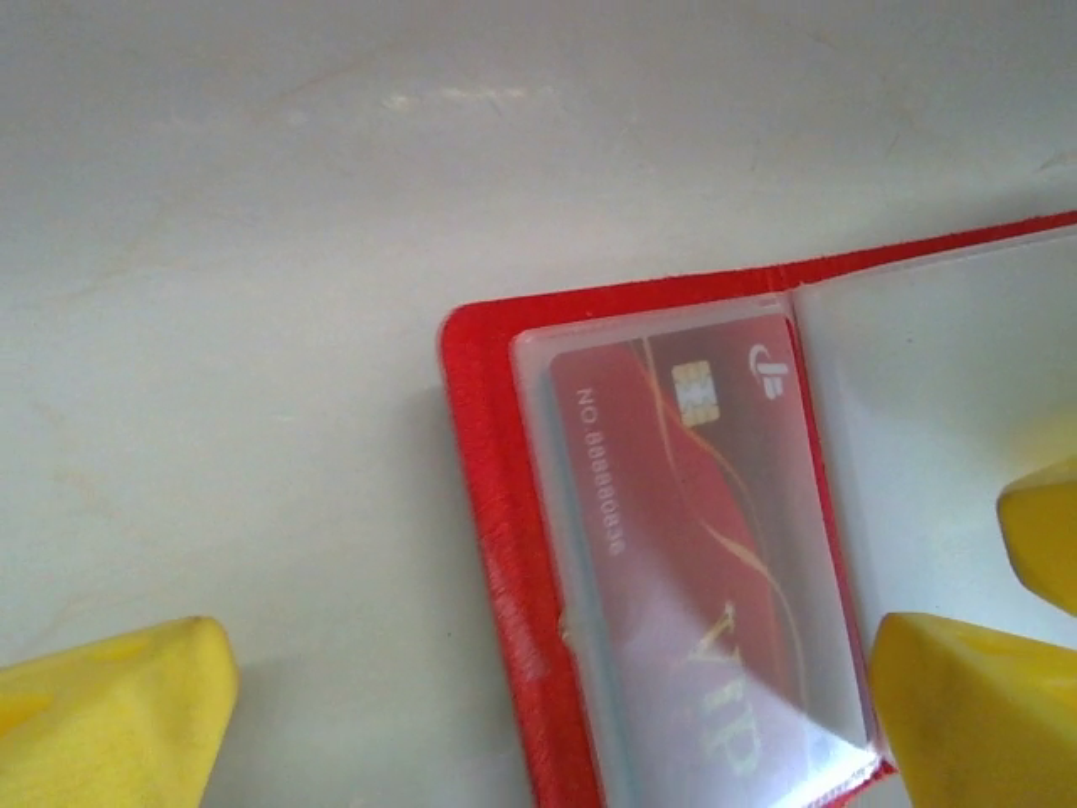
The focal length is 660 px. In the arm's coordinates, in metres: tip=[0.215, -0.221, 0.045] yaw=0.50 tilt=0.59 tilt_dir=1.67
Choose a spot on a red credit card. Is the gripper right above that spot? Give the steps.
Red credit card: at (682, 421)
Going straight down, the gripper lands at: (534, 632)
Offset right in the picture ≈ 0.027 m
Offset up in the picture ≈ 0.033 m
Picture right, in the arm's axes = (cos(yaw), sin(yaw)) = (cos(0.50), sin(0.50)) = (0.878, 0.479)
Picture up, in the arm's axes = (-sin(yaw), cos(yaw)) = (-0.479, 0.878)
Move = offset right * picture right + offset up * picture up = 0.027 * (0.878, 0.479) + 0.033 * (-0.479, 0.878) = (0.008, 0.042) m
New position = tip + move = (0.215, -0.221) + (0.008, 0.042) = (0.223, -0.179) m
Distance to move = sqrt(0.008^2 + 0.042^2) = 0.043 m
Lined up (within 0.02 m)? 0.043 >= 0.02, so no
